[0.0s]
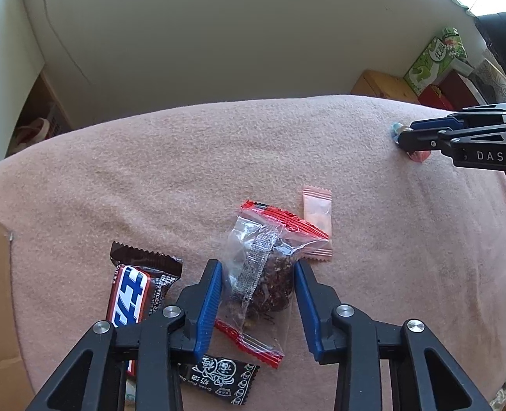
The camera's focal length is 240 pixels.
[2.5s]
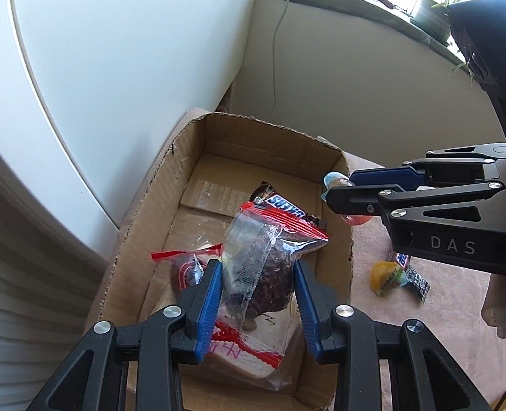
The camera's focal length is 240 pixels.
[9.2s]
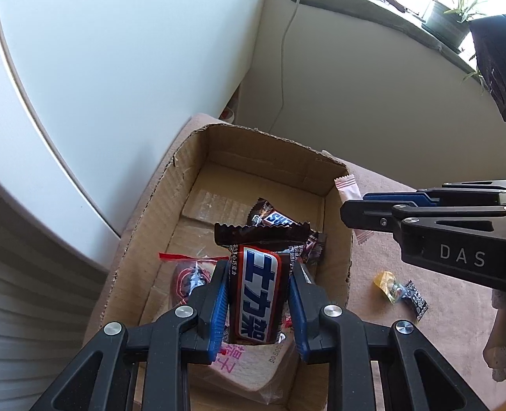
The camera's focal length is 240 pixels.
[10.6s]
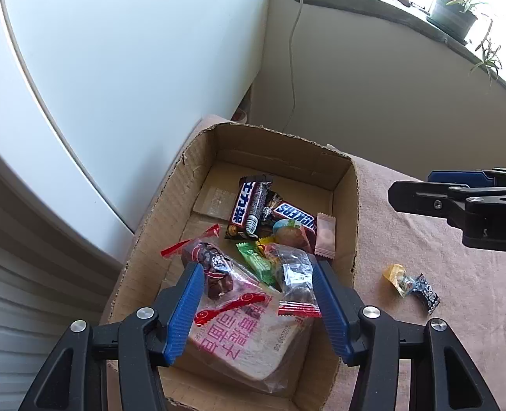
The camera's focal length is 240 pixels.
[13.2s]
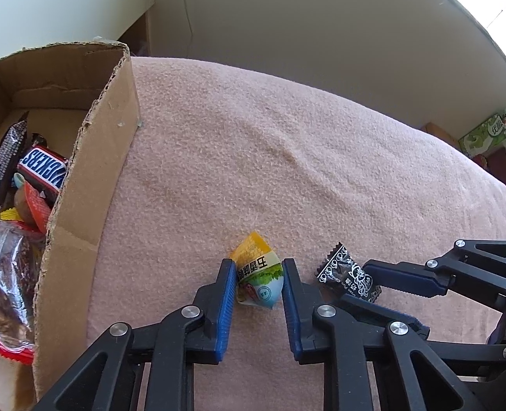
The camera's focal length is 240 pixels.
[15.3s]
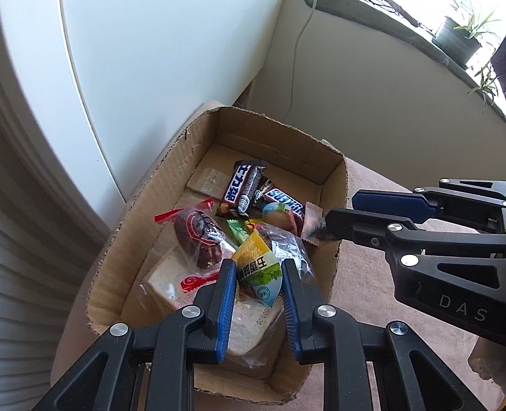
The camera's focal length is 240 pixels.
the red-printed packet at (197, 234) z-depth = 6.6 inches
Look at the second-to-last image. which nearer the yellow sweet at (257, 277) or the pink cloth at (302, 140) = the yellow sweet
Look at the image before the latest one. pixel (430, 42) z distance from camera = 15.2 inches
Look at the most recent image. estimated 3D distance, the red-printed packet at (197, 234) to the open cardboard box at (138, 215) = 2.3 inches
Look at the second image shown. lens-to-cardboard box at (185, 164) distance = 9.6 inches
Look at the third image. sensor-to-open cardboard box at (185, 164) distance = 9.2 inches
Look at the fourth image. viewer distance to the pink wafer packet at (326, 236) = 8.9 inches
